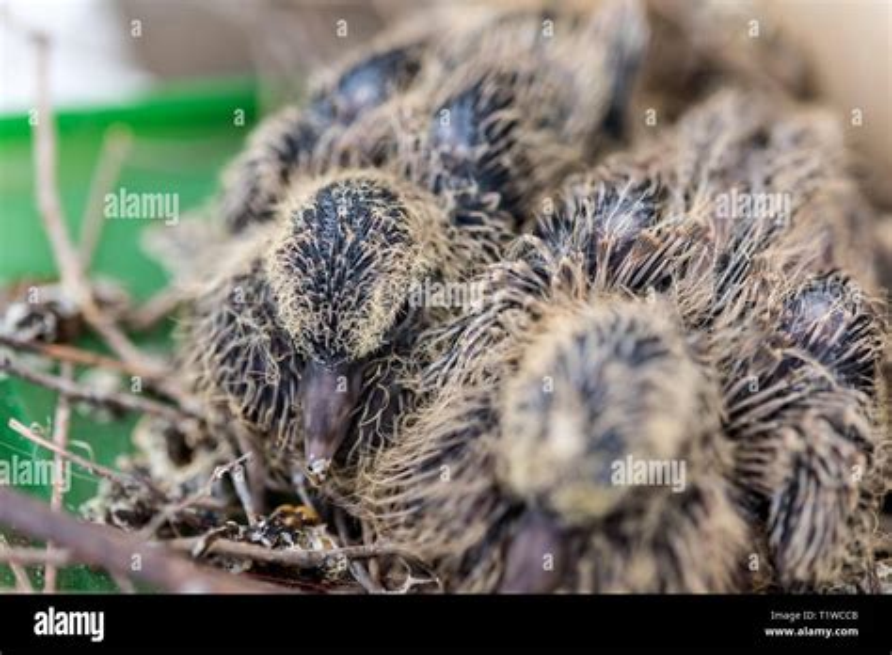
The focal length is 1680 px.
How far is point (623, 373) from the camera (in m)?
0.18
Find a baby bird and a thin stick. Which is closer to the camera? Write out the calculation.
Baby bird: pixel (727, 330), depth ≈ 20.5 cm
Thin stick: pixel (59, 226), depth ≈ 27.5 cm
Compare the depths: 20.5 < 27.5
Answer: baby bird
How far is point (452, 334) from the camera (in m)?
0.21
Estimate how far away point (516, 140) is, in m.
0.24
